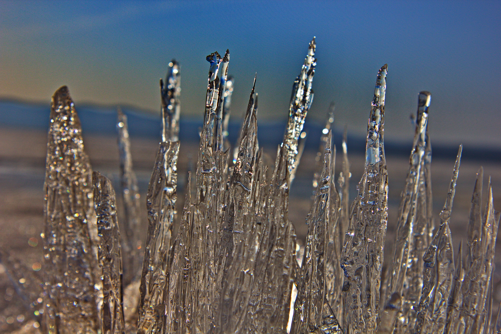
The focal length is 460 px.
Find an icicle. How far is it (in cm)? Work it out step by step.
Location: (240, 181)
Opposite edges: (228, 264), (255, 79)
Apparent span = sqrt((255 - 228)**2 + (264 - 79)**2) = 187 px
True span ~ 6.0 cm
Distance from the camera = focal length * true span / apparent span = 460 * 6.0 / 187 = 14.8 cm
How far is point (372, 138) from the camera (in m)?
0.15
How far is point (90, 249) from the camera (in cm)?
16.7
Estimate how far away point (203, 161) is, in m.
0.15
